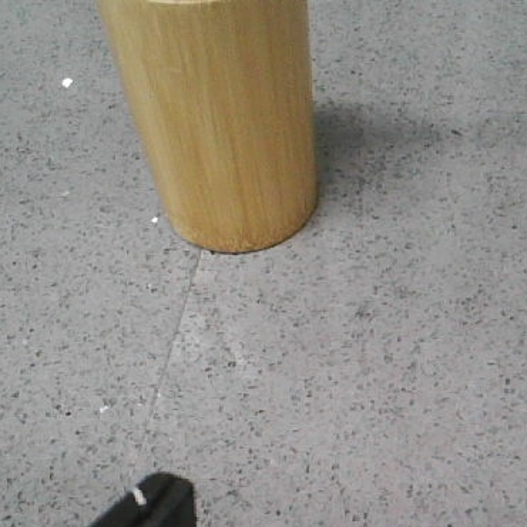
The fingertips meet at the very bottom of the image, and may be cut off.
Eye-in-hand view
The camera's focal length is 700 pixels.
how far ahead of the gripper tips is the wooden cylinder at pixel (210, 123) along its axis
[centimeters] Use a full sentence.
The forward offset of the wooden cylinder at pixel (210, 123) from the gripper's fingertips along the gripper's pointing direction is 19.2 cm.
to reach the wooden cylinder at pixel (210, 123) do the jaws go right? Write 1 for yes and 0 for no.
0
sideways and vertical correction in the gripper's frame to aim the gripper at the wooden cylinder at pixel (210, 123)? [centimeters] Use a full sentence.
The gripper should go 6.4 cm to the left and 4.8 cm up.
